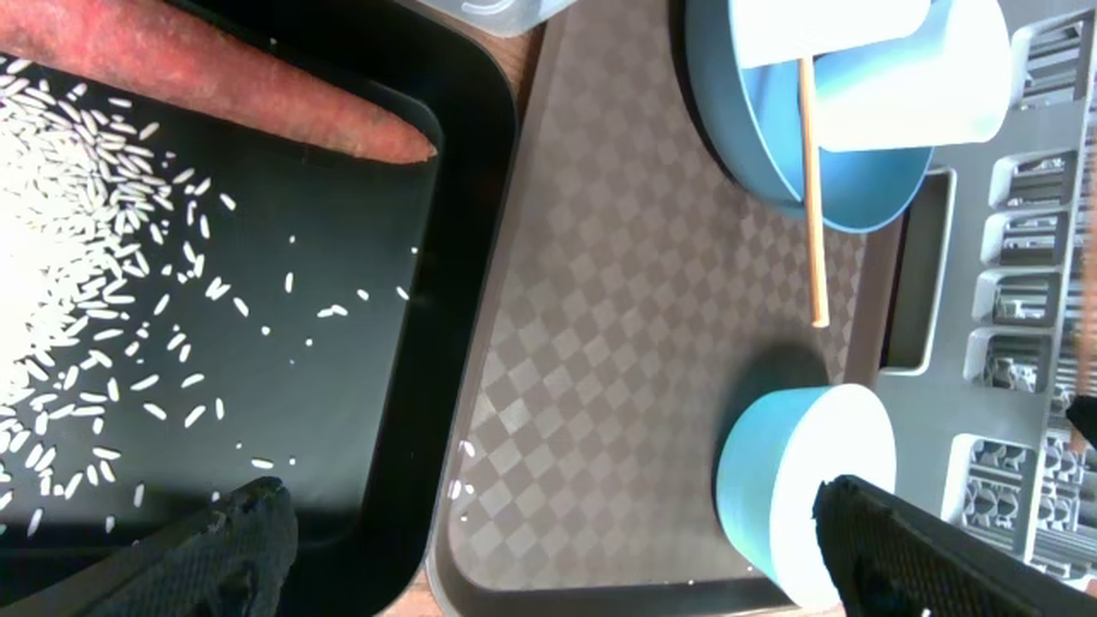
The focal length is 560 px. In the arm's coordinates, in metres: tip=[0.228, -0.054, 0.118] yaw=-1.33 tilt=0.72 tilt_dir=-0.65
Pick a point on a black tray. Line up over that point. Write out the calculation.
Black tray: pixel (348, 403)
Where the gripper would land: (353, 396)
Error right in the picture ~ -0.001 m
Error up in the picture ~ -0.003 m
Picture right, in the arm's axes = (cos(yaw), sin(yaw)) = (cos(-1.33), sin(-1.33)) = (0.238, -0.971)
Picture up, in the arm's axes = (-sin(yaw), cos(yaw)) = (0.971, 0.238)
Move = error right * picture right + error up * picture up = -0.001 * (0.238, -0.971) + (-0.003) * (0.971, 0.238) = (-0.003, 0.000) m
Target = tip + move = (0.228, -0.054) + (-0.003, 0.000) = (0.225, -0.054) m
Length of the move = sqrt((-0.003)**2 + 0.000**2) = 0.003 m
Lined up already (within 0.02 m)? 0.003 < 0.02, so yes
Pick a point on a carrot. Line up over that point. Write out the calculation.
Carrot: pixel (131, 43)
Where the gripper would land: (353, 396)
Error right in the picture ~ -0.061 m
Error up in the picture ~ 0.099 m
Picture right, in the arm's axes = (cos(yaw), sin(yaw)) = (cos(-1.33), sin(-1.33)) = (0.238, -0.971)
Picture up, in the arm's axes = (-sin(yaw), cos(yaw)) = (0.971, 0.238)
Move = error right * picture right + error up * picture up = -0.061 * (0.238, -0.971) + 0.099 * (0.971, 0.238) = (0.082, 0.083) m
Target = tip + move = (0.228, -0.054) + (0.082, 0.083) = (0.310, 0.029) m
Length of the move = sqrt(0.082**2 + 0.083**2) = 0.117 m
Lined up already (within 0.02 m)? 0.117 >= 0.02, so no
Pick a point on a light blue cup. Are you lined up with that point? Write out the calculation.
Light blue cup: pixel (809, 436)
Where the gripper would land: (353, 396)
Error right in the picture ~ 0.207 m
Error up in the picture ~ -0.032 m
Picture right, in the arm's axes = (cos(yaw), sin(yaw)) = (cos(-1.33), sin(-1.33)) = (0.238, -0.971)
Picture up, in the arm's axes = (-sin(yaw), cos(yaw)) = (0.971, 0.238)
Move = error right * picture right + error up * picture up = 0.207 * (0.238, -0.971) + (-0.032) * (0.971, 0.238) = (0.018, -0.209) m
Target = tip + move = (0.228, -0.054) + (0.018, -0.209) = (0.246, -0.263) m
Length of the move = sqrt(0.018**2 + (-0.209)**2) = 0.210 m
Lined up (within 0.02 m)? 0.210 >= 0.02, so no
